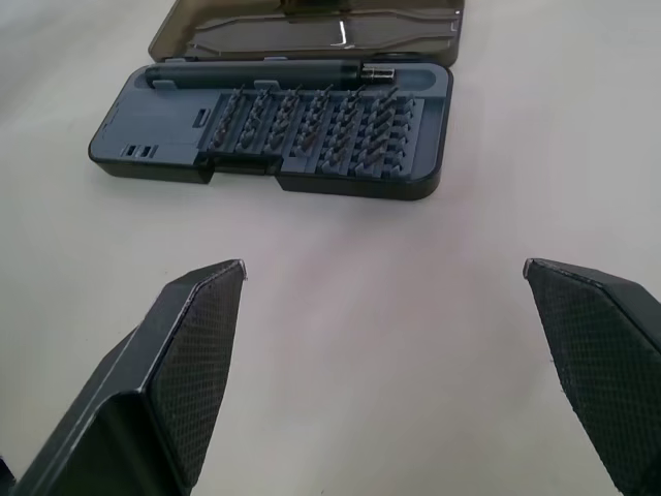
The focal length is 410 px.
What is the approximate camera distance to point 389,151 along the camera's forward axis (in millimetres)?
198

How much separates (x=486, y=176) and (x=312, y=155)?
8.5 cm

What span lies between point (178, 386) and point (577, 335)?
7.5cm

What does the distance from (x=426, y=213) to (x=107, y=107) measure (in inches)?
9.11

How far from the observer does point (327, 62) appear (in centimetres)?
22.0

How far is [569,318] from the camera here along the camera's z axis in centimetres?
8.3

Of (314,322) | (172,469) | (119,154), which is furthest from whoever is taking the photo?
(119,154)

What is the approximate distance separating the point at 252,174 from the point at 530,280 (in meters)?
0.16

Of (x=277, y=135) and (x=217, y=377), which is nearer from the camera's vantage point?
(x=217, y=377)

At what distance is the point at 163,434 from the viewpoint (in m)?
0.06

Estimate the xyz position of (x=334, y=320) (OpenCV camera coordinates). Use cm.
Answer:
(0.4, 3.0, 16.8)

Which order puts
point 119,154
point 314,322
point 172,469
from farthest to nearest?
point 119,154, point 314,322, point 172,469

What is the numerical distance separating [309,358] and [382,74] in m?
0.15

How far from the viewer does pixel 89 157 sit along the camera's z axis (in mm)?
260

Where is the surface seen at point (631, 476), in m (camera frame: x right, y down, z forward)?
(0.049, 0.037, 0.065)

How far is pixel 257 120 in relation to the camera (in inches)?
8.86

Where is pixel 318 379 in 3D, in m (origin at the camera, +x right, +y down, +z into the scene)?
(-0.002, 0.049, 0.150)

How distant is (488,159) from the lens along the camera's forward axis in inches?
7.76

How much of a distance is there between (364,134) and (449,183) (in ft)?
0.16

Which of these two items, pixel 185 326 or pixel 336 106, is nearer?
pixel 185 326

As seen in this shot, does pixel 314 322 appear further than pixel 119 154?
No

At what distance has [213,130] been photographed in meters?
0.23

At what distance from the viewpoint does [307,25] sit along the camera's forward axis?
27.0 centimetres
